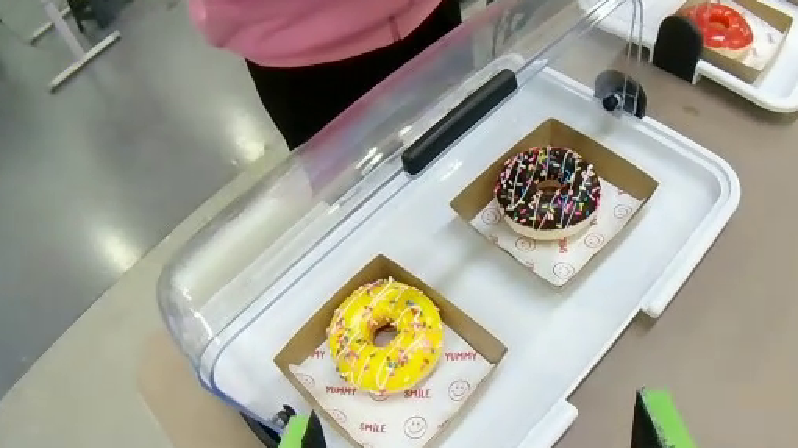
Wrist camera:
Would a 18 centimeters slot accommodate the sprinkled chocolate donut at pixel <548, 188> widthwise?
yes

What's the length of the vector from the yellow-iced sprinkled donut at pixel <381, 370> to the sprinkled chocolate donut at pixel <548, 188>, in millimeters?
Going straight from the yellow-iced sprinkled donut at pixel <381, 370> to the sprinkled chocolate donut at pixel <548, 188> covers 210 millimeters.

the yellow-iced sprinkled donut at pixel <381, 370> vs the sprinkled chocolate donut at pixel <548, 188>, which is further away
Between the sprinkled chocolate donut at pixel <548, 188> and the yellow-iced sprinkled donut at pixel <381, 370>, the one that lies farther from the camera is the sprinkled chocolate donut.

